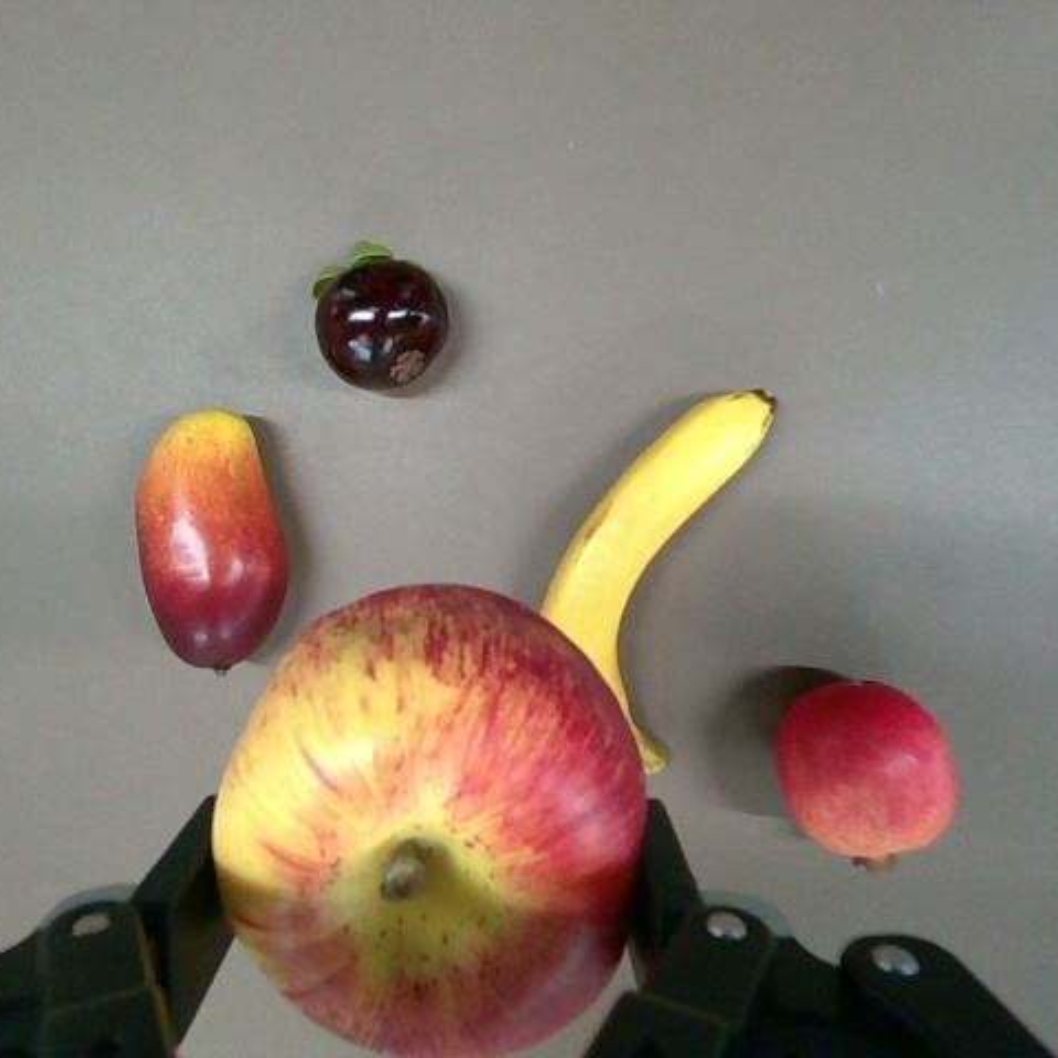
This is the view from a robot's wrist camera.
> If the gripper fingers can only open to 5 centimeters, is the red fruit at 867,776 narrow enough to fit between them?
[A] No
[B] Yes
A
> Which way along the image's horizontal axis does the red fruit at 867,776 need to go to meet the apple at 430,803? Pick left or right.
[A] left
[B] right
A
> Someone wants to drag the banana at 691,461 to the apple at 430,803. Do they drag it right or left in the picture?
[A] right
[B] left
B
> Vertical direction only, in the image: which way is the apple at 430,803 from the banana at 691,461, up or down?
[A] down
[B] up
A
